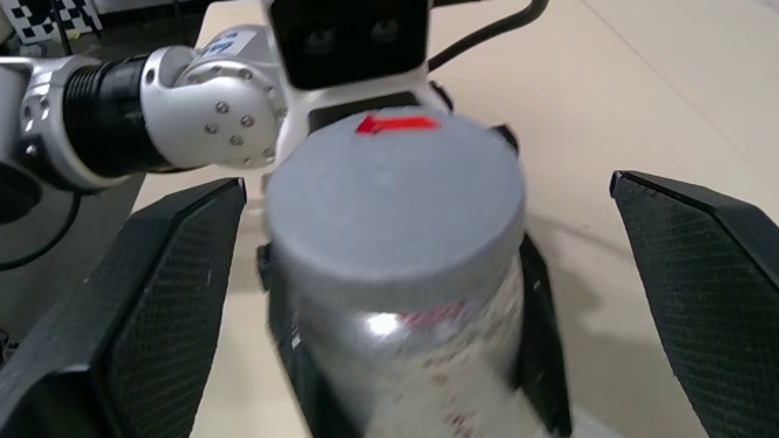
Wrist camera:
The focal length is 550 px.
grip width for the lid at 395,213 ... 4.2 centimetres
